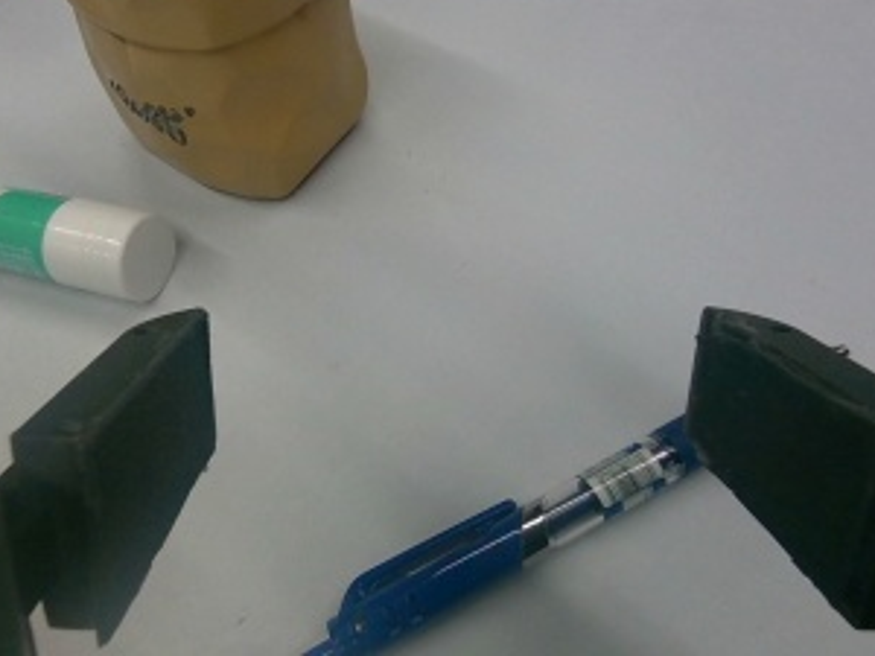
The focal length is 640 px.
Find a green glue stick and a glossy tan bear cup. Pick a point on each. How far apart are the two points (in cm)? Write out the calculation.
Green glue stick: at (83, 243), depth ~ 16.7 cm
Glossy tan bear cup: at (220, 33), depth ~ 14.8 cm
Offset across the image ~ 6.3 cm
Depth offset = 16.7 - 14.8 = 1.9 cm
Straight-line distance = sqrt(offset across the image**2 + depth offset**2) = sqrt(6.3**2 + 1.9**2) = 6.6 cm
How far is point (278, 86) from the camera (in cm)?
16.6
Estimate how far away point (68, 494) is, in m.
0.064
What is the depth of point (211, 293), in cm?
18.5
